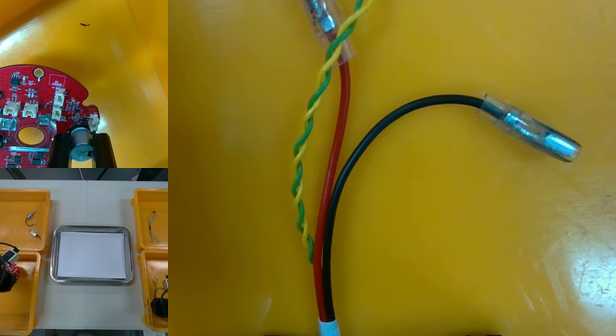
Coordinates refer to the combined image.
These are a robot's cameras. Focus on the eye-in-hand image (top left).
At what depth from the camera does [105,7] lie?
11.8 centimetres

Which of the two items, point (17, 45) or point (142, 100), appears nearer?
point (17, 45)

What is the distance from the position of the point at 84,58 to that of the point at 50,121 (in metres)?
0.059

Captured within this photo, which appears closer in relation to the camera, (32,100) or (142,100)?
(32,100)

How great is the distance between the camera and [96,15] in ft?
0.393

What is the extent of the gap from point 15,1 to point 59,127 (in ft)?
0.294

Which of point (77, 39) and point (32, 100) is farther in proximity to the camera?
point (77, 39)

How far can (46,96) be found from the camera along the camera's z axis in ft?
0.336

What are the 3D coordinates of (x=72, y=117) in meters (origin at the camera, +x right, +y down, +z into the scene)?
(-0.008, 0.024, 0.111)

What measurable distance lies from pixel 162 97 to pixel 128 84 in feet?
0.143

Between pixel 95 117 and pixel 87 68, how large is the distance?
4.7cm

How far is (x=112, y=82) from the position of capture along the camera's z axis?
0.146 meters

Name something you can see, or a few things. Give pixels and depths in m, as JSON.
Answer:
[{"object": "round red circuit board", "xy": [37, 109], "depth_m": 0.103}]

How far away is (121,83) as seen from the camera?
14.8 cm

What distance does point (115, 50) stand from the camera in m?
0.134

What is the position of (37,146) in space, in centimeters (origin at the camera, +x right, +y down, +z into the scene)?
(-3.5, 4.7, 11.8)

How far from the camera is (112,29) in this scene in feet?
0.414

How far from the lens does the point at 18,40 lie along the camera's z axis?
11.9 cm
